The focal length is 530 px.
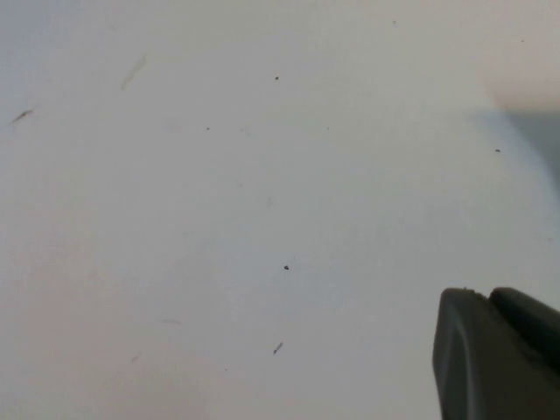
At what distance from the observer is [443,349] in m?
0.109

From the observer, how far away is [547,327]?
0.090 m

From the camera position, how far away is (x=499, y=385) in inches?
2.80

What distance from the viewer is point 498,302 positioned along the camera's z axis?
0.102 m

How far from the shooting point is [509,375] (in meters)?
0.074

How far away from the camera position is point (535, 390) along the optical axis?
69 mm

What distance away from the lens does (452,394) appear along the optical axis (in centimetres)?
9.2

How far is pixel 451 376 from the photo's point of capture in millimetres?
96
